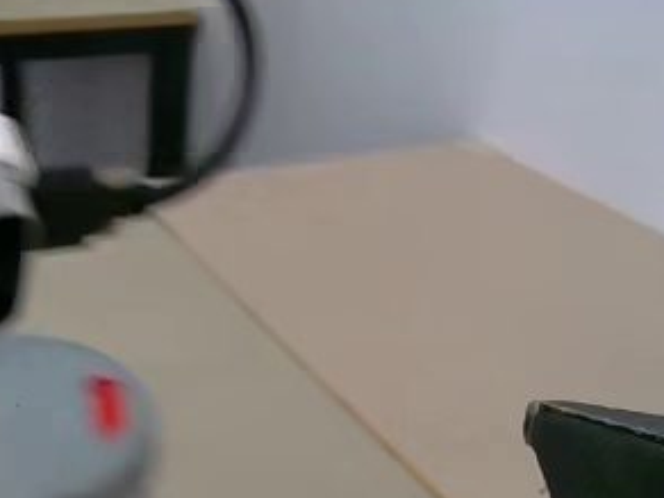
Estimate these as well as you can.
the spot at pixel 544,408 z-depth = 104 millimetres.
the spot at pixel 660,428 or the spot at pixel 312,424 farther away = The spot at pixel 312,424.
range the spot at pixel 660,428 to the spot at pixel 312,424 = 424 millimetres.
the spot at pixel 310,405 observed depth = 513 millimetres.
